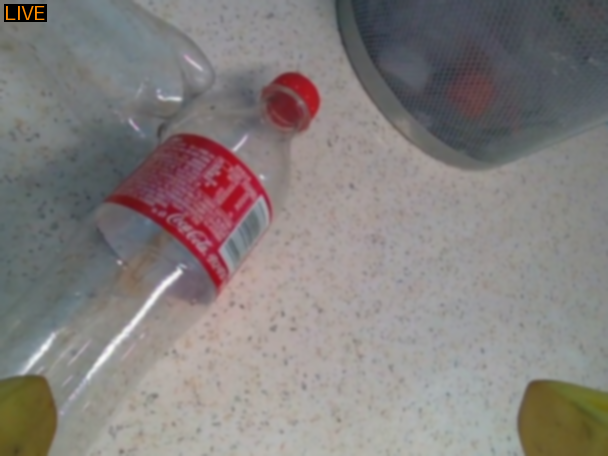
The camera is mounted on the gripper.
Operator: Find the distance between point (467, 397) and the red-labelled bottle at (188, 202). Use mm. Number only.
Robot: 228
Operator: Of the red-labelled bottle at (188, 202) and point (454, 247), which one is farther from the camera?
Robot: point (454, 247)
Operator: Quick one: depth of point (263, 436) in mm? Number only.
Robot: 228
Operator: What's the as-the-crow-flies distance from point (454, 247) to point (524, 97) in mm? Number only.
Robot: 109
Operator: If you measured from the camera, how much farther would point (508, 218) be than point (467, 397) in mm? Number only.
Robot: 81
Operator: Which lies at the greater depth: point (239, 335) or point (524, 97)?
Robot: point (524, 97)
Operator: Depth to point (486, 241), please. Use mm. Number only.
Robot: 362
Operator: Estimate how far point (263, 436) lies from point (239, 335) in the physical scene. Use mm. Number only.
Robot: 50
